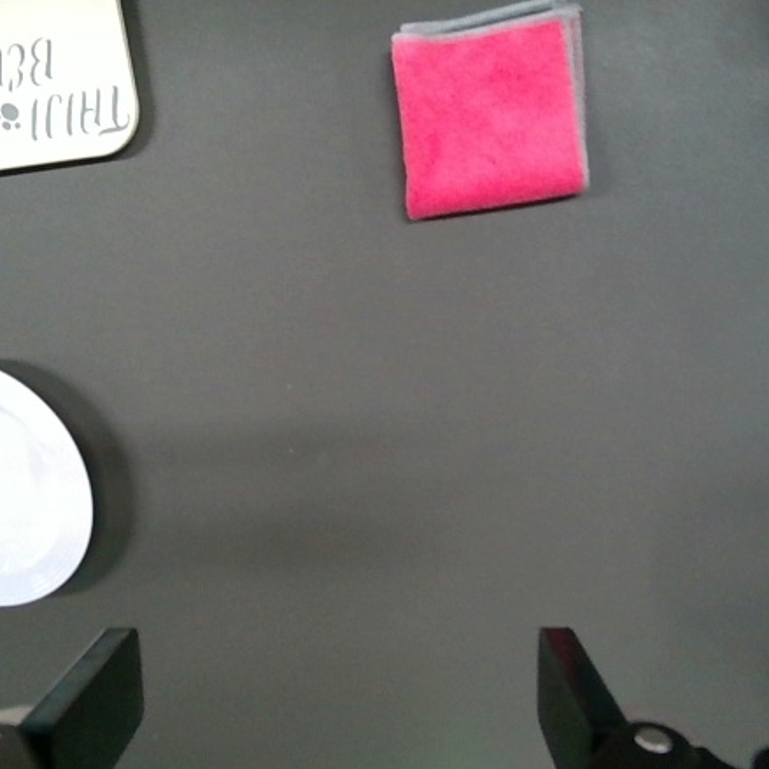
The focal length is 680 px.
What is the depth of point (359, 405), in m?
0.52
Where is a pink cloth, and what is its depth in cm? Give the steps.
Position in the image: (489, 81)
Endpoints: (400, 116), (583, 99)
Size in the image = √((583 - 400)² + (116 - 99)²) = 184 px
Real size ≈ 11.9 cm
Depth = focal length × real size / size in the image = 680 × 11.9 / 184 = 44.0 cm
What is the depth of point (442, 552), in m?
0.55
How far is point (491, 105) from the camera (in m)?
0.44
